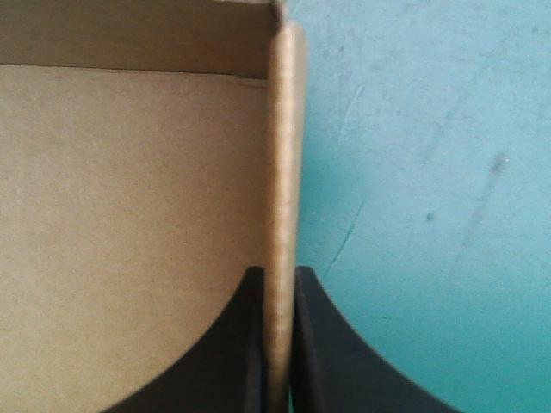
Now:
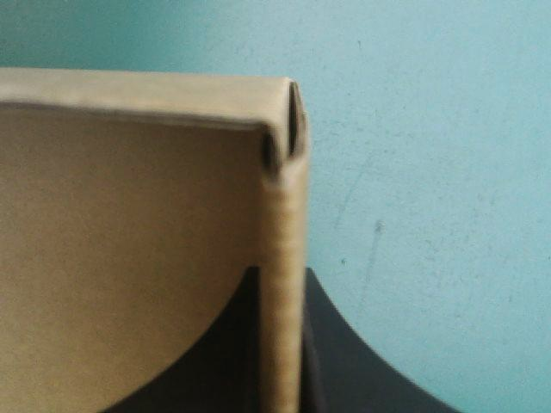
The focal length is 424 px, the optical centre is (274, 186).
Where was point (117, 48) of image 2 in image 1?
out of view
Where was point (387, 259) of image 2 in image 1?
[503, 216]
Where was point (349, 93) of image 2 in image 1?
out of view
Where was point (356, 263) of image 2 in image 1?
[451, 221]
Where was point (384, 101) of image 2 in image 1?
out of view
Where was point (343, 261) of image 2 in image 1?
[429, 216]
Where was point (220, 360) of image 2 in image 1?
on the gripper
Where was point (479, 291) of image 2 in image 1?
out of view
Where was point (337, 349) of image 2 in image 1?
on the gripper
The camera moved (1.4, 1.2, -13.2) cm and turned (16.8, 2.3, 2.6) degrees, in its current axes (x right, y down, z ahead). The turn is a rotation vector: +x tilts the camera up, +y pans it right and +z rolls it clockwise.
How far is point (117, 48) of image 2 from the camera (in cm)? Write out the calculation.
In image 1: out of view, so can't triangulate
Depth by eye ≈ 33.0 cm
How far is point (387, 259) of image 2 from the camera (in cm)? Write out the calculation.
In image 1: (503, 216)
Lens distortion: small
With the camera's turn undone = (503, 216) rotated by (-16.8, -2.3, -2.6) degrees = (499, 334)
Parallax in x = 499 - 387 = 112 px
Pixels from centre = 499 - 274 = 225 px
Depth = (focal length · move right - pixels from centre · move ahead) / parallax = (424 · 1.4 - 225 · (-13.2)) / 112 = (593.6 - (-2970)) / 112 = 3563.6 / 112 = 31.8 cm
